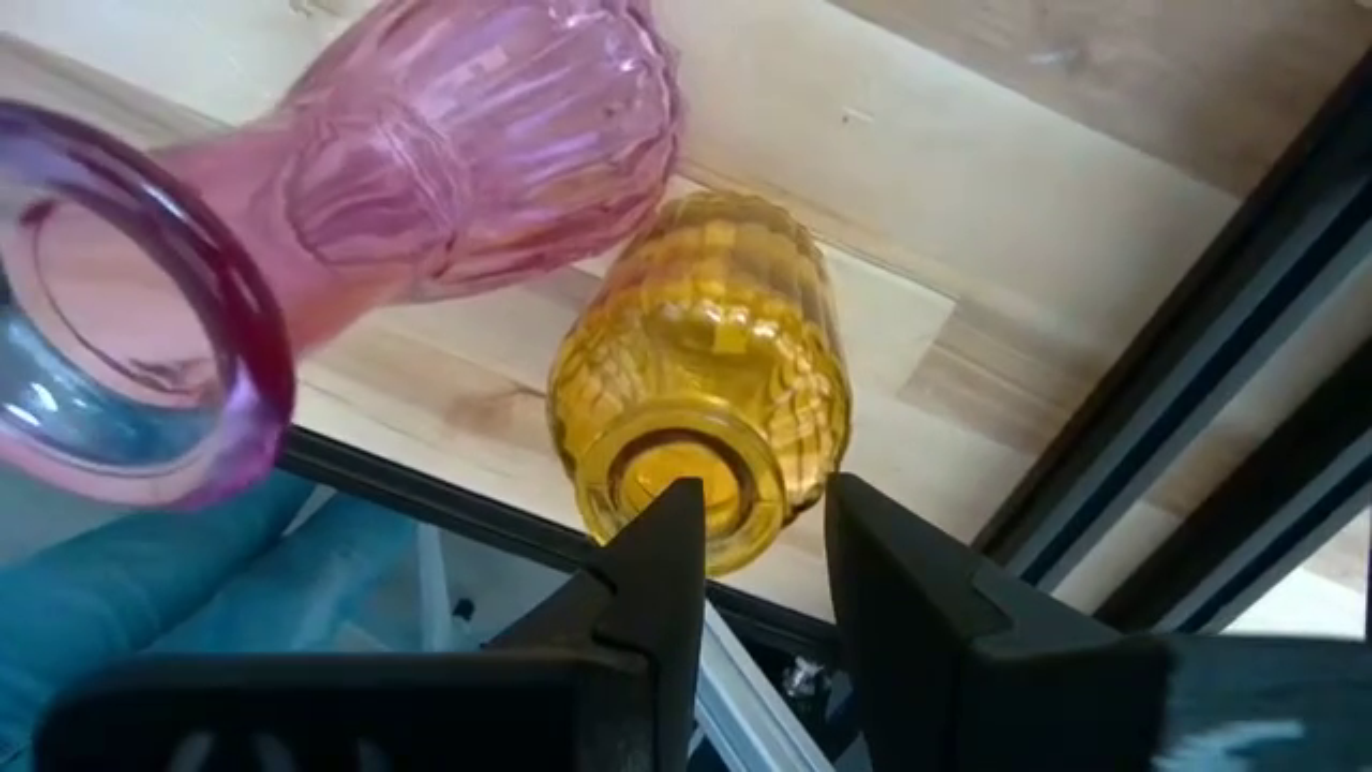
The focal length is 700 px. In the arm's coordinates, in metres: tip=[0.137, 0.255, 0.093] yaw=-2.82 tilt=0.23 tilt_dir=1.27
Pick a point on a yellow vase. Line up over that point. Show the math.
Yellow vase: at (697, 408)
Spot straight below the gripper: (770, 472)
Offset right in the picture ≈ -0.012 m
Offset up in the picture ≈ 0.010 m
Picture right, in the arm's axes = (cos(yaw), sin(yaw)) = (cos(-2.82), sin(-2.82)) = (-0.949, -0.316)
Picture up, in the arm's axes = (-sin(yaw), cos(yaw)) = (0.316, -0.949)
Move = offset right * picture right + offset up * picture up = -0.012 * (-0.949, -0.316) + 0.010 * (0.316, -0.949) = (0.015, -0.006) m
Target = tip + move = (0.137, 0.255) + (0.015, -0.006) = (0.152, 0.249) m
Length of the move = sqrt(0.015^2 + (-0.006)^2) = 0.016 m
Lined up already (within 0.02 m)? 0.016 < 0.02, so yes
